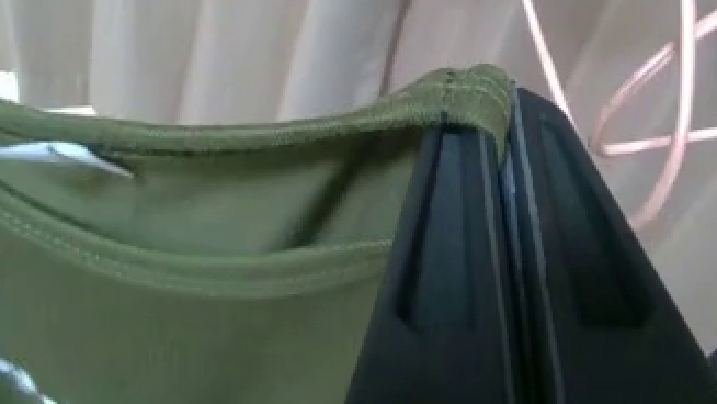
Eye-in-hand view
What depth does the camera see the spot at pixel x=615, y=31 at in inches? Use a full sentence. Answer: From the lens, the spot at pixel x=615, y=31 is about 28.1 inches away.
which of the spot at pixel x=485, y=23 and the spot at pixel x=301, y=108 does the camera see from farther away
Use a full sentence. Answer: When the spot at pixel x=485, y=23 and the spot at pixel x=301, y=108 are compared by camera distance, the farther is the spot at pixel x=301, y=108.
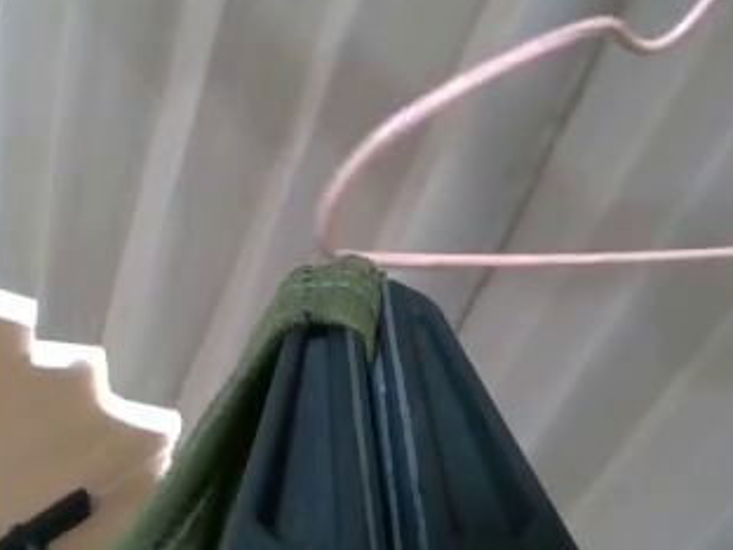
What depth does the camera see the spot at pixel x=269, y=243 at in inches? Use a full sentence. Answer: From the lens, the spot at pixel x=269, y=243 is about 37.1 inches away.
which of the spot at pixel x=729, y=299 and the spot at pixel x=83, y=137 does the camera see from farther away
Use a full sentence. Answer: When the spot at pixel x=729, y=299 and the spot at pixel x=83, y=137 are compared by camera distance, the farther is the spot at pixel x=83, y=137.
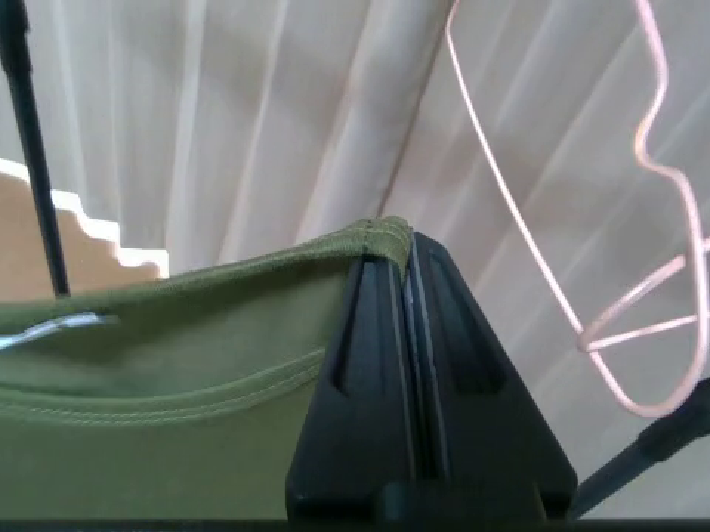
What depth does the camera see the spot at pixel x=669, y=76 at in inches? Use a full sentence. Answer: From the lens, the spot at pixel x=669, y=76 is about 21.5 inches away.
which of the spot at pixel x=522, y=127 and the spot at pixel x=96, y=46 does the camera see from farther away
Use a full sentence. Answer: When the spot at pixel x=522, y=127 and the spot at pixel x=96, y=46 are compared by camera distance, the farther is the spot at pixel x=96, y=46.
